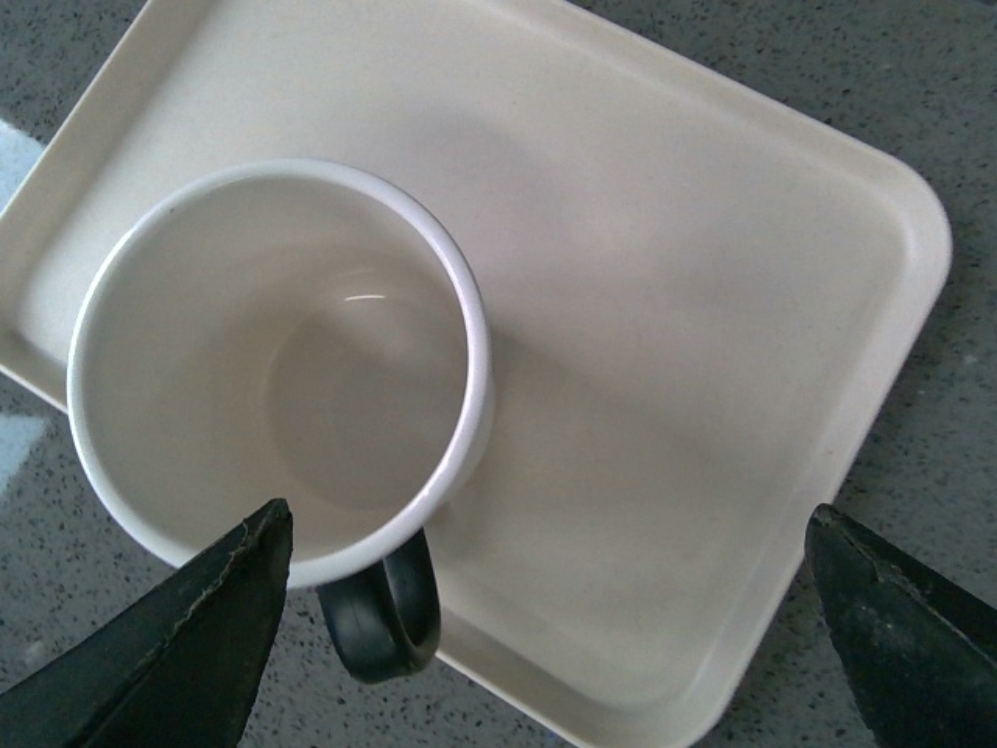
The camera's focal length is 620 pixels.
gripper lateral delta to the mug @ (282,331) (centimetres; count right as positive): -8.4
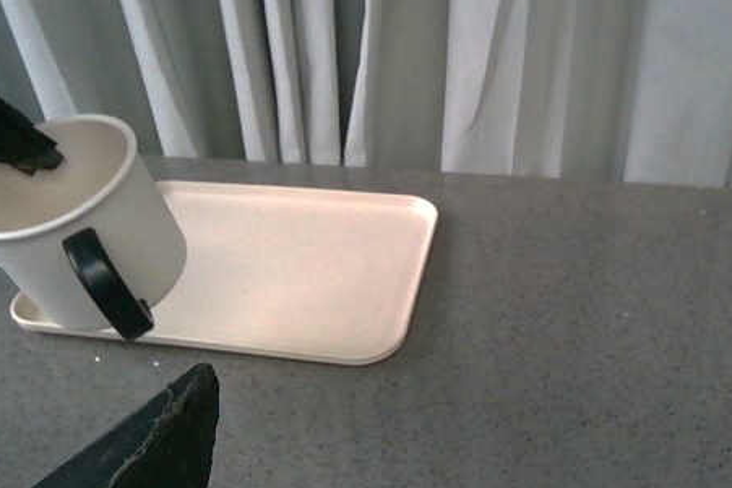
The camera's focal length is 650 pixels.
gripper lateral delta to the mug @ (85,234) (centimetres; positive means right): -18.4
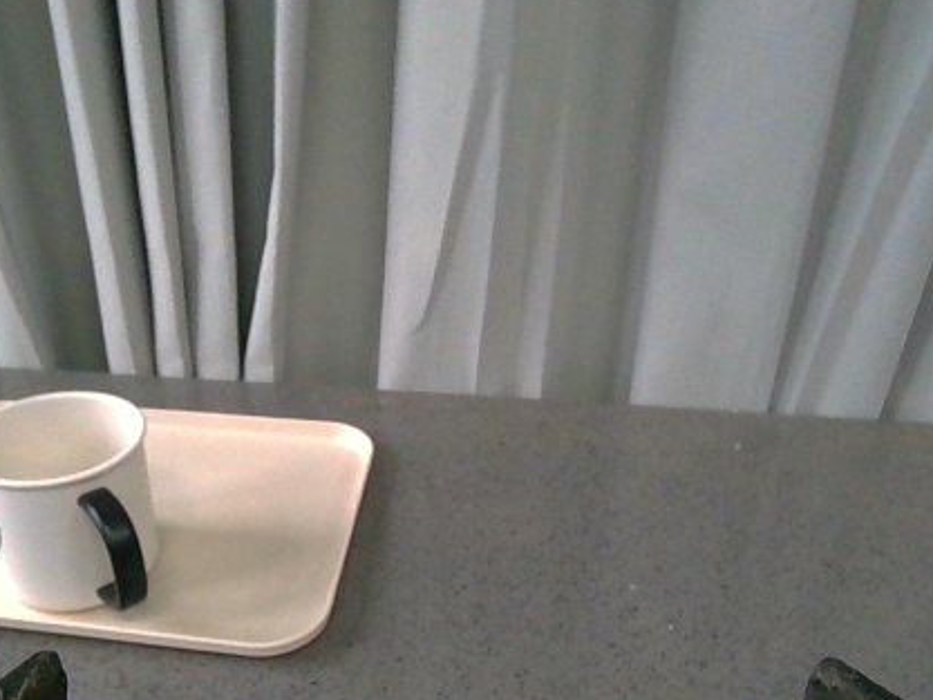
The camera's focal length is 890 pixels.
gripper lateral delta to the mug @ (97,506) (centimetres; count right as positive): -13.7
